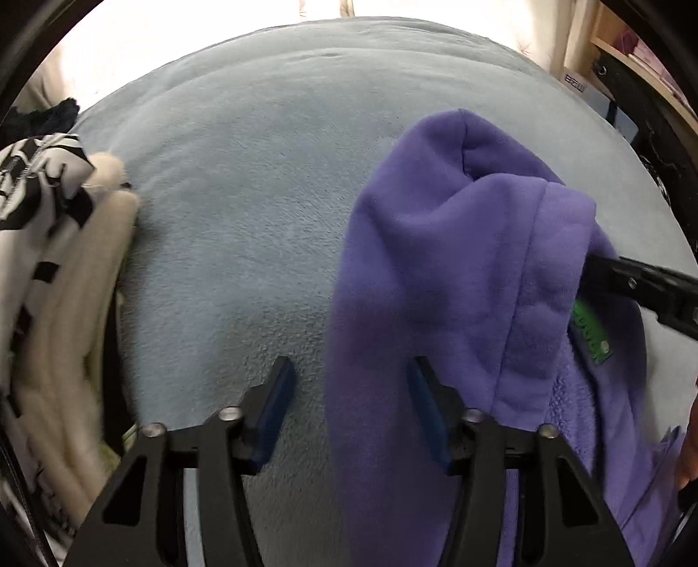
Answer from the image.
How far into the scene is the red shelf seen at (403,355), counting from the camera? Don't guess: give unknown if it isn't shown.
unknown
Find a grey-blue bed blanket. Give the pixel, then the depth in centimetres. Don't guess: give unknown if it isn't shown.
(262,174), 17.3 centimeters
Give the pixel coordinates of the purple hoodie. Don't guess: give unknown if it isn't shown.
(459,262)
